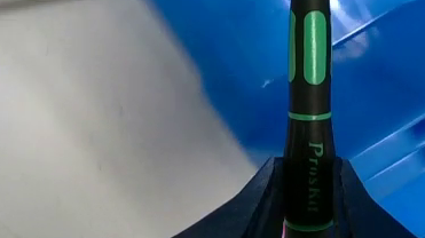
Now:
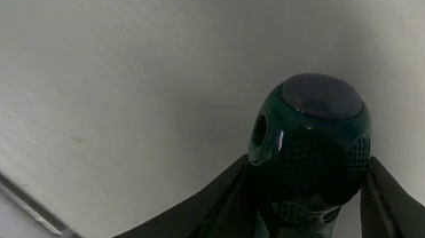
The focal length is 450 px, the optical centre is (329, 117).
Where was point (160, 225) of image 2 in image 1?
on the gripper
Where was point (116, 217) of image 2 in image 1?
out of view
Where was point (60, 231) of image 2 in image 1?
out of view
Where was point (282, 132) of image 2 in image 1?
moved
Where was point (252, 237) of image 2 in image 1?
on the gripper
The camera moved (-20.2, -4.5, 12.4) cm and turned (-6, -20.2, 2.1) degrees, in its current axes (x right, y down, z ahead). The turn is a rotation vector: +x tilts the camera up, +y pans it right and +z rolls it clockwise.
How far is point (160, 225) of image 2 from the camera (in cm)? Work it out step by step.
Same point in image 1: it moves with the camera, so can't triangulate
Depth ≈ 8.8 cm
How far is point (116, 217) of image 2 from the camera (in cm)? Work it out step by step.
Same point in image 1: out of view, so can't triangulate
Depth ≈ 17.0 cm
